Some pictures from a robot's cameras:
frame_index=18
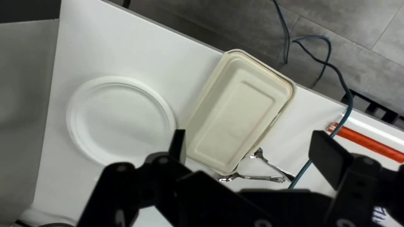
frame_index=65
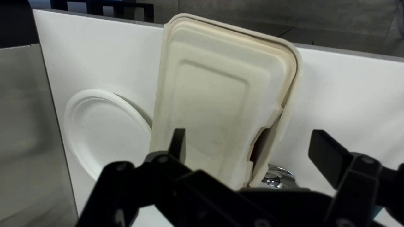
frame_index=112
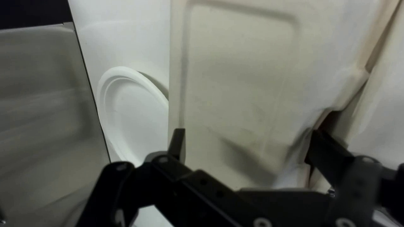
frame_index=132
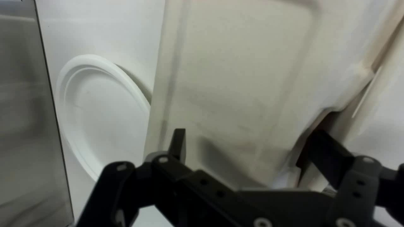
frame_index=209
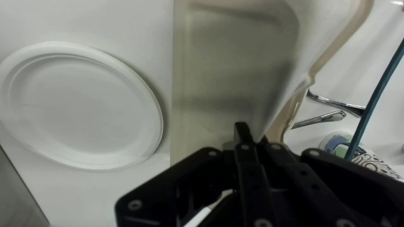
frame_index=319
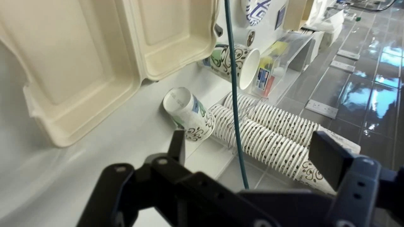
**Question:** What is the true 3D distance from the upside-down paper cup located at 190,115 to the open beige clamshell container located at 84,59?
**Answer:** It's about 222 mm.

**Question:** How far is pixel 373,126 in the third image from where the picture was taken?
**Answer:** Roughly 177 mm from the viewpoint.

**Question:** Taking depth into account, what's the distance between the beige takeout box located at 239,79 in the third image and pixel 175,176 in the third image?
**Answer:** Approximately 81 mm.

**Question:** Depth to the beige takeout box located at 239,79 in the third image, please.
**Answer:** 152 mm or so.

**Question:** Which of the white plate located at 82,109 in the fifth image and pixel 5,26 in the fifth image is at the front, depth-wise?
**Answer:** Pixel 5,26 in the fifth image is the nearer one.

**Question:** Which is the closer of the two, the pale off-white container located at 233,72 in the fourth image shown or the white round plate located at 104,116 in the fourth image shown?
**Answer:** That would be the pale off-white container.

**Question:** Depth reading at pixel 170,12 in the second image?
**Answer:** 1254 mm.

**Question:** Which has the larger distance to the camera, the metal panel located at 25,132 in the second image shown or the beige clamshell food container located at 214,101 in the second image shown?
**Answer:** The metal panel is the more distant one.

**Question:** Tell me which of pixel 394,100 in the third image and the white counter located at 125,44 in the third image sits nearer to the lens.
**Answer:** Closer: pixel 394,100 in the third image

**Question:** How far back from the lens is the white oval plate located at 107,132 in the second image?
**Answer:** Maybe 435 mm.

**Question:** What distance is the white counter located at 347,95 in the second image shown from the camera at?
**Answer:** Looks like 252 mm.

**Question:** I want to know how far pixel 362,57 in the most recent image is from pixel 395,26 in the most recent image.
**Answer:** 630 mm

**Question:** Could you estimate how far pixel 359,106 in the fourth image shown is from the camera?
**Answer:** Approximately 140 mm.

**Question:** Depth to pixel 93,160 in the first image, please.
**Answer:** The camera is 517 mm from pixel 93,160 in the first image.

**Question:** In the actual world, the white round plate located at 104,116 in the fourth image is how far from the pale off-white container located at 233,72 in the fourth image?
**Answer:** Approximately 267 mm.

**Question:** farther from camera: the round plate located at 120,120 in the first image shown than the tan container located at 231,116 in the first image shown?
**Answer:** yes

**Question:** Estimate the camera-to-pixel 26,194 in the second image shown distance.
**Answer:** 497 mm.

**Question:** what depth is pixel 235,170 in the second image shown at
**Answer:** 260 mm from the camera.

